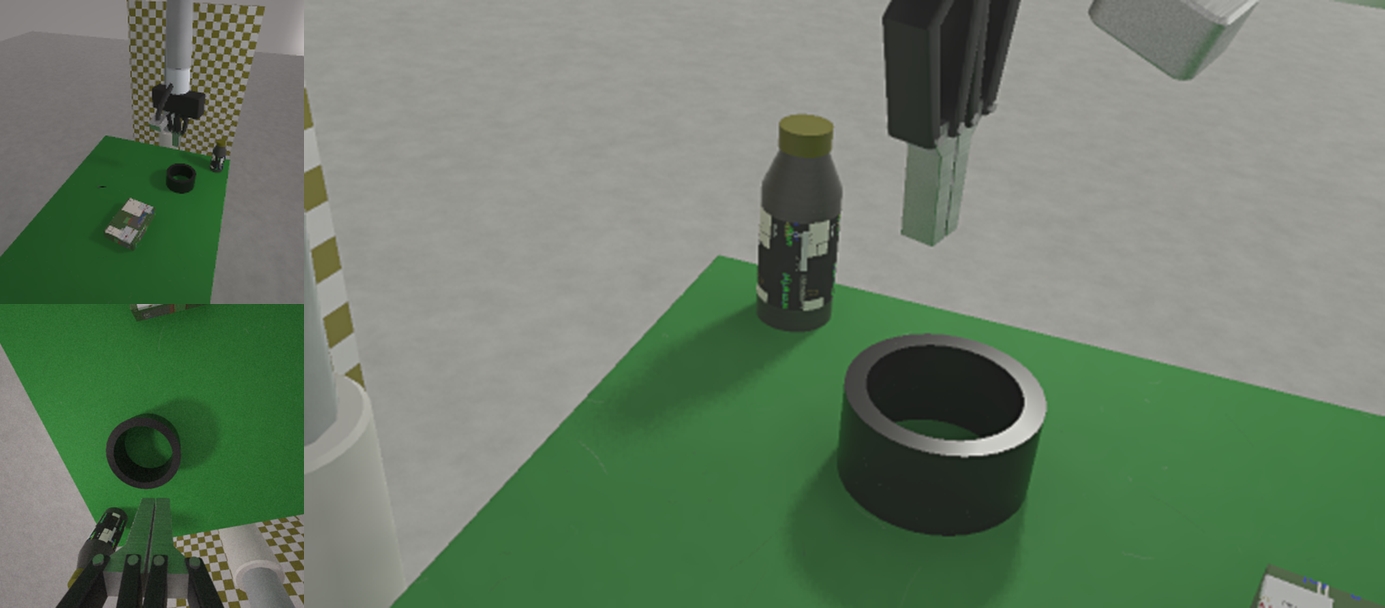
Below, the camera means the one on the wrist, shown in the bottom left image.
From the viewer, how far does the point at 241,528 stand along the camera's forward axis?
349mm

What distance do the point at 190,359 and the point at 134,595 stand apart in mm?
236

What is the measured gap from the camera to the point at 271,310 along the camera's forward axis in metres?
0.18

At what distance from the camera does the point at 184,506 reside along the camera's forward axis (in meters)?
0.28

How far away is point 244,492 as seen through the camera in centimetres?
25.9

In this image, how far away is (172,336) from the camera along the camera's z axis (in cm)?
20.6

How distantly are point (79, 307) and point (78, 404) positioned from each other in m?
0.12

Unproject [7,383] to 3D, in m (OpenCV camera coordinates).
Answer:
(-0.836, -0.420, 1.040)

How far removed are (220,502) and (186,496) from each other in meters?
0.06

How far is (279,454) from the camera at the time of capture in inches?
9.11

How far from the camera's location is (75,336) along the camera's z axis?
0.22 metres

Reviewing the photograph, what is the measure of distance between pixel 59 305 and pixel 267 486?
37.7 cm

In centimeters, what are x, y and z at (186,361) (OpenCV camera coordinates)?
(4.6, -12.0, 21.2)

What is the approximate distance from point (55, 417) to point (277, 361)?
31.4 centimetres

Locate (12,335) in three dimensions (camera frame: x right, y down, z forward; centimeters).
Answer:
(-18.3, -15.9, 23.6)

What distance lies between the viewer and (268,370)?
0.20 m

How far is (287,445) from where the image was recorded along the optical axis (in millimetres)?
226
